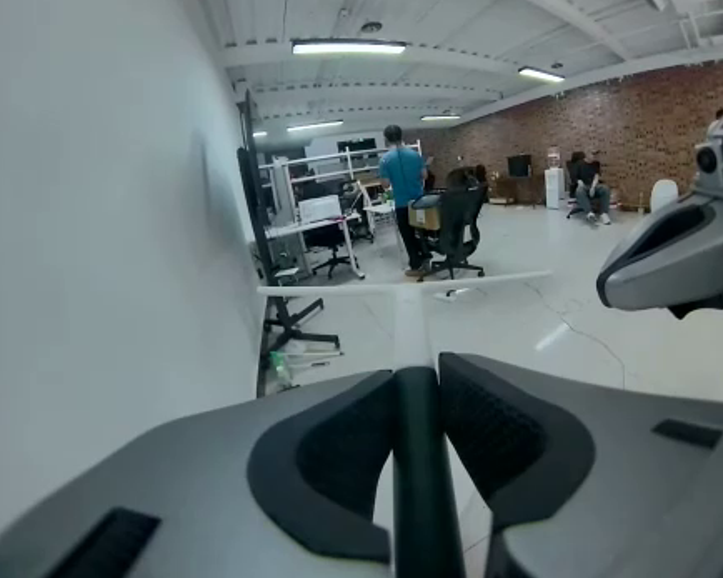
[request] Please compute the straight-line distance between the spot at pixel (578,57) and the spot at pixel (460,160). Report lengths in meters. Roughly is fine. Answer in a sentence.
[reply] Measured point to point, the spot at pixel (578,57) and the spot at pixel (460,160) are 4.01 meters apart.
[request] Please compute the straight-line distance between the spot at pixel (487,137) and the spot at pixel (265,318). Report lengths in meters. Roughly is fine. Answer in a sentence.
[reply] Measured point to point, the spot at pixel (487,137) and the spot at pixel (265,318) are 6.46 meters apart.
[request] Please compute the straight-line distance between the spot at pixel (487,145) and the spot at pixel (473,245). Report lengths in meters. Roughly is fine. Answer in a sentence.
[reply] Measured point to point, the spot at pixel (487,145) and the spot at pixel (473,245) are 5.01 meters apart.
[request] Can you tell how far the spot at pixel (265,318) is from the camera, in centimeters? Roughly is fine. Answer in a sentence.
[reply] From the viewpoint of this photo, the spot at pixel (265,318) is 241 centimeters away.
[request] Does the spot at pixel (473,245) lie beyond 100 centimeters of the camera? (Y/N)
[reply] Y
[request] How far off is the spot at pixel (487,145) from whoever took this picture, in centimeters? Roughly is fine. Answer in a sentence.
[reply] The distance between the lens and the spot at pixel (487,145) is 527 centimeters.
